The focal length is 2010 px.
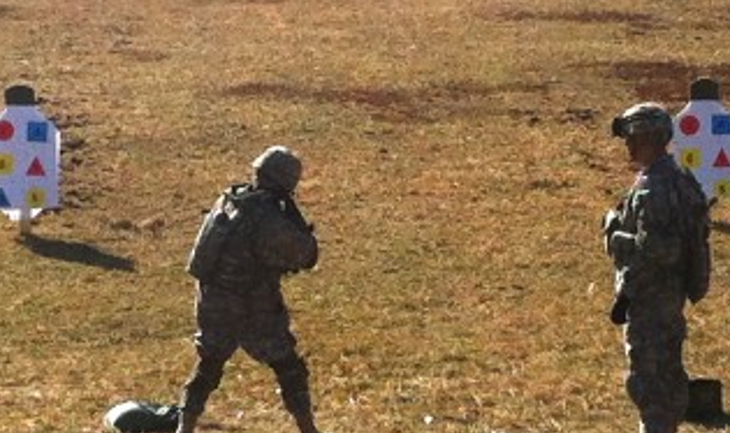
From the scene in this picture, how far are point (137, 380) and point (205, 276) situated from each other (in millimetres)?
2380

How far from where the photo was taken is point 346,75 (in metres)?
22.8

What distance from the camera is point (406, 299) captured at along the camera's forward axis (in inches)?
548

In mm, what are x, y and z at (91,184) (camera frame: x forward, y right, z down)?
(17591, -2365, -282)

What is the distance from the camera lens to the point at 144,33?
26.0 metres

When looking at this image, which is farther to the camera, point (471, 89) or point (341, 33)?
point (341, 33)

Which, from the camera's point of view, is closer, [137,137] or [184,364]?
[184,364]

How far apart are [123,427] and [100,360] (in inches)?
65.4

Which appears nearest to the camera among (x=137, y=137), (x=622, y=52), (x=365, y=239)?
(x=365, y=239)

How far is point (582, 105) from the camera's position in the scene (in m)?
21.0

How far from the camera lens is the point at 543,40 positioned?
990 inches

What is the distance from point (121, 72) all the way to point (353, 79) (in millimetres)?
2638

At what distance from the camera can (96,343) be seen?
42.3ft

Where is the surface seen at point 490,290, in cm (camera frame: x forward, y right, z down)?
(1411, 88, 52)

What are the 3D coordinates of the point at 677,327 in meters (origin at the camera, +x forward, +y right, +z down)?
(9.43, 1.47, 0.52)

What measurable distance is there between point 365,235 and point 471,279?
1531 millimetres

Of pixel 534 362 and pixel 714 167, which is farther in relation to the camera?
pixel 714 167

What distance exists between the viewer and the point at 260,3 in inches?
1150

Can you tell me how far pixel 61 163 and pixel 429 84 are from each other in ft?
17.4

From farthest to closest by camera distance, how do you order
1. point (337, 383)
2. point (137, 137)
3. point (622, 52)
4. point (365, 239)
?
point (622, 52), point (137, 137), point (365, 239), point (337, 383)

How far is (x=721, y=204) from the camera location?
16.5 m

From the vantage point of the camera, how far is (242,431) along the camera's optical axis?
10.7 metres

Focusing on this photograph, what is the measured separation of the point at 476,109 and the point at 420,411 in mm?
9801
